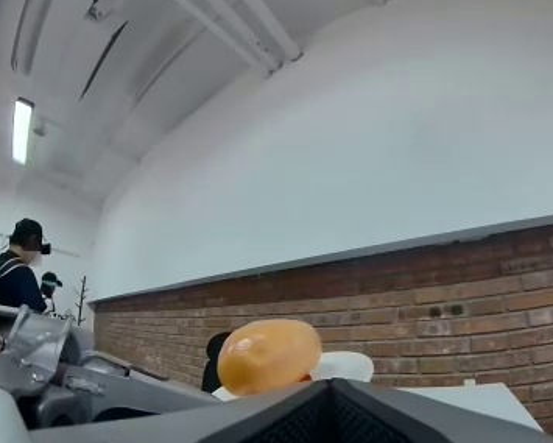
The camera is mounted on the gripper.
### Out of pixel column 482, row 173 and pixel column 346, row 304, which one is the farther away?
pixel column 346, row 304

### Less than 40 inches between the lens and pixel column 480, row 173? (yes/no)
yes

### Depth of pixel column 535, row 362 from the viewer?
approx. 13.2 inches

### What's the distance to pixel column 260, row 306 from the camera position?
approx. 42.3 inches

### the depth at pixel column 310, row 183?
approx. 37.9 inches

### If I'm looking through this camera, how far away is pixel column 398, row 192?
approx. 27.8 inches

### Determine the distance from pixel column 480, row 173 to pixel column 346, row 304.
approx. 25.6 inches

